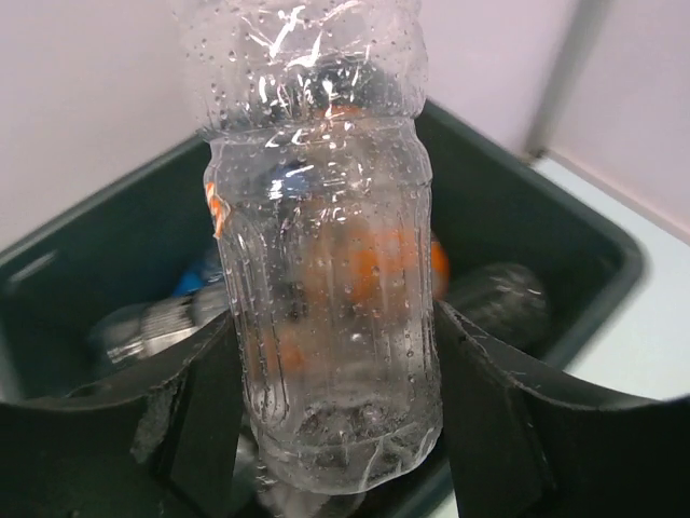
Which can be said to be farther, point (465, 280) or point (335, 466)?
point (465, 280)

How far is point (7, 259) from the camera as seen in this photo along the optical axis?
0.26m

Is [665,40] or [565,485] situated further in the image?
[665,40]

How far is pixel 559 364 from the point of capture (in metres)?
0.20

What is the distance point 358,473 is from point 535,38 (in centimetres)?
59.0

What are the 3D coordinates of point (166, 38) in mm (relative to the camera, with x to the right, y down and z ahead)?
(-107, -132, 246)

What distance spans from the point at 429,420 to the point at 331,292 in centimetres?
5.1

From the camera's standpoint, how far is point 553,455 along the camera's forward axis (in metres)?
0.06

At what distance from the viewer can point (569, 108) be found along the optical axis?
0.66 meters

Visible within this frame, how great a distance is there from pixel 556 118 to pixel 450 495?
0.68 metres

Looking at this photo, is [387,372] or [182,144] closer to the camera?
[387,372]

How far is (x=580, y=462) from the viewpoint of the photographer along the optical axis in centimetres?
5.7

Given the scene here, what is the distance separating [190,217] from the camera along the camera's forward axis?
1.068ft

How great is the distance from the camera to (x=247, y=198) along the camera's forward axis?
110 mm

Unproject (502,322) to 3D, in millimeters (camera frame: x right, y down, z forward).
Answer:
(102, 39, 277)

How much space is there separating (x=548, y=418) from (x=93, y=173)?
0.965ft

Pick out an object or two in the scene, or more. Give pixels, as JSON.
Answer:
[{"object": "clear bottle", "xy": [325, 216]}]

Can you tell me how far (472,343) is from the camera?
0.338ft
